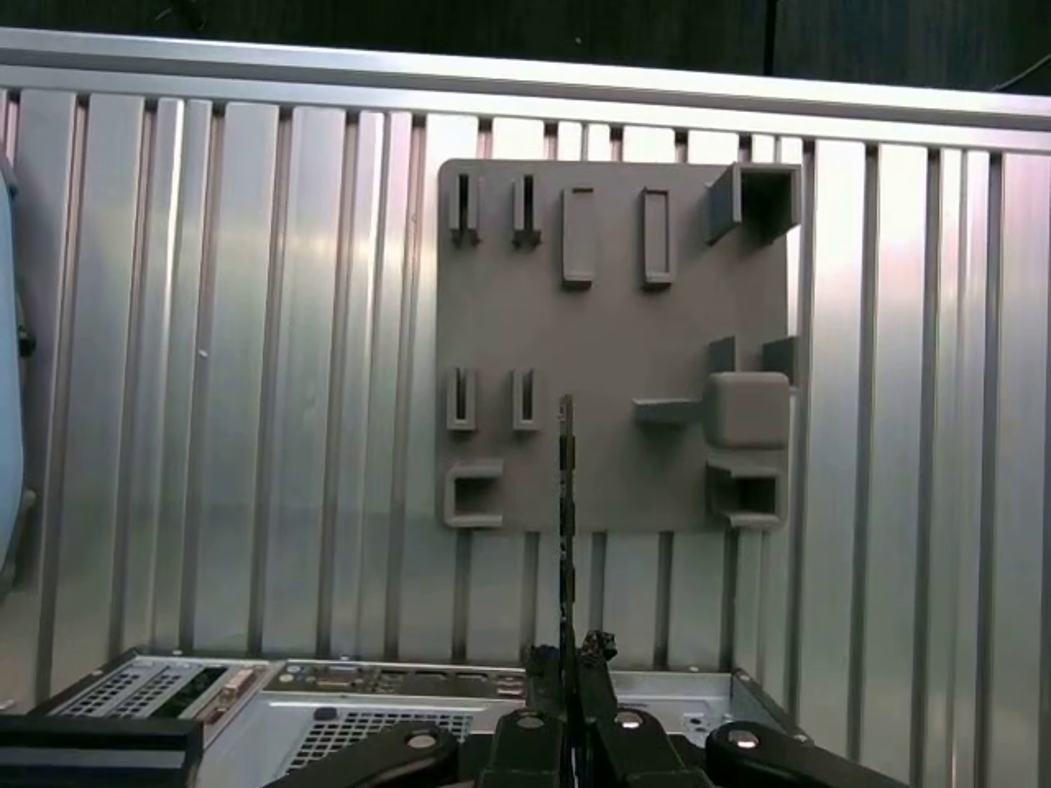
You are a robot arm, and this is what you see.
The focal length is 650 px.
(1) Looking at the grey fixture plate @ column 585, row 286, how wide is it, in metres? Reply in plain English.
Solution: roughly 0.198 metres
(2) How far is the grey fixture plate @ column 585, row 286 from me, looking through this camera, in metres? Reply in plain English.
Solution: I'd estimate 0.379 metres.
